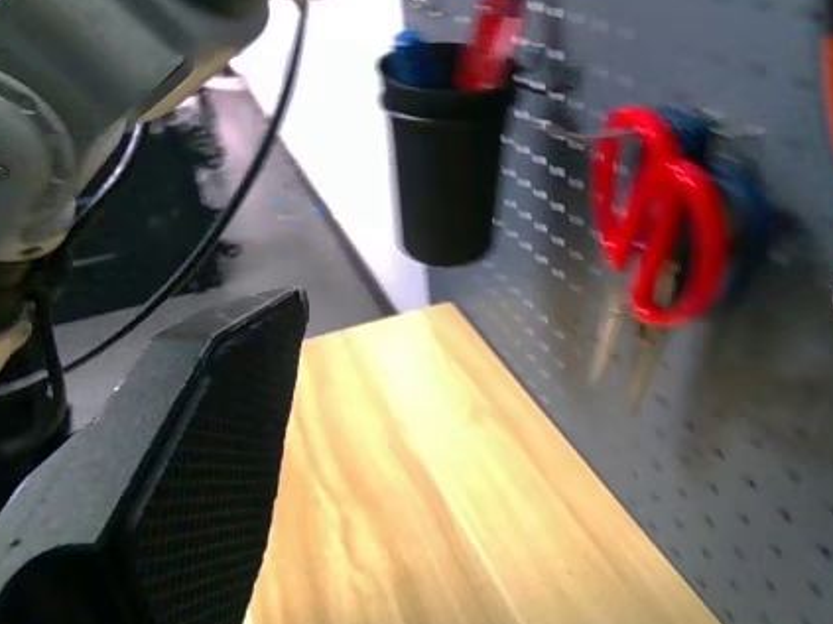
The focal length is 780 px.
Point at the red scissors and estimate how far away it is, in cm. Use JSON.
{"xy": [674, 219], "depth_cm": 29.7}
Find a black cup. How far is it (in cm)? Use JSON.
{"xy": [446, 130], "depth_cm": 41.8}
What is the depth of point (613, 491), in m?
0.529
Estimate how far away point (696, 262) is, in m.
0.298
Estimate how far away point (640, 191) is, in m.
0.308
